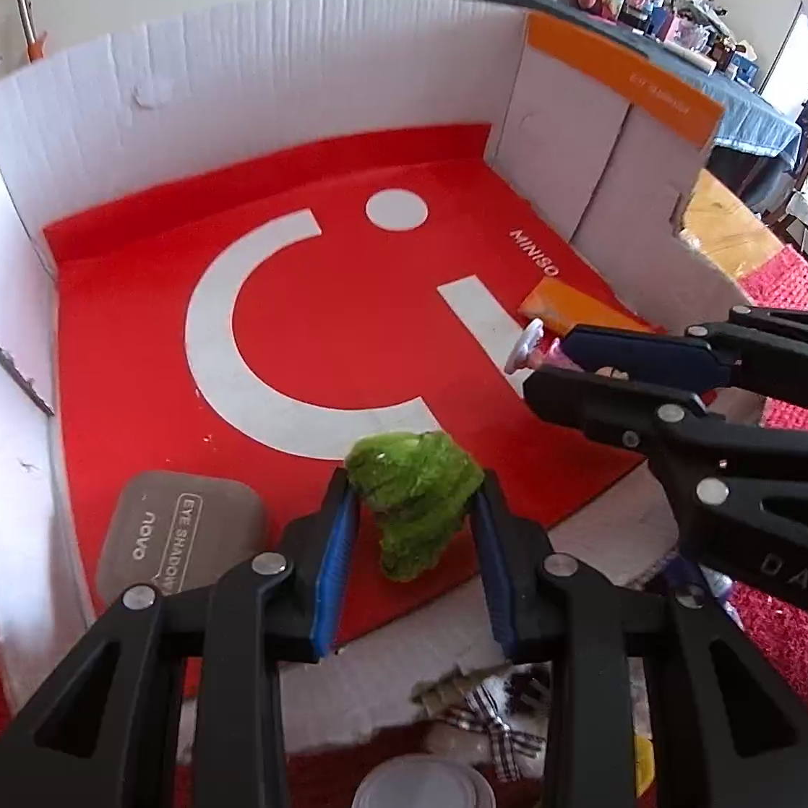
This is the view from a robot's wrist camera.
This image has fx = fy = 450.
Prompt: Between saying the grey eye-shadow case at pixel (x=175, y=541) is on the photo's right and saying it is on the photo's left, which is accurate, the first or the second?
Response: the second

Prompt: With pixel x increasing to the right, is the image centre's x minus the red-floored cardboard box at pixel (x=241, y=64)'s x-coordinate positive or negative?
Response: positive

